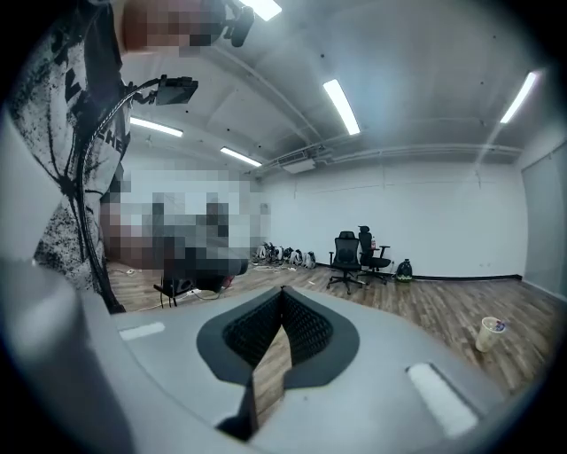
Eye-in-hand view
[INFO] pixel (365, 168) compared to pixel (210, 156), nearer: pixel (365, 168)
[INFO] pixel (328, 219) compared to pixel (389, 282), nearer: pixel (389, 282)
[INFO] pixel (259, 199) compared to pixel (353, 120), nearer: pixel (353, 120)
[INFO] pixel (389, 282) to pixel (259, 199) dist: 5.1 meters
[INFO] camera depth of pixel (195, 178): 3.6 meters
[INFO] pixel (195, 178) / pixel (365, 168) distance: 4.9 meters
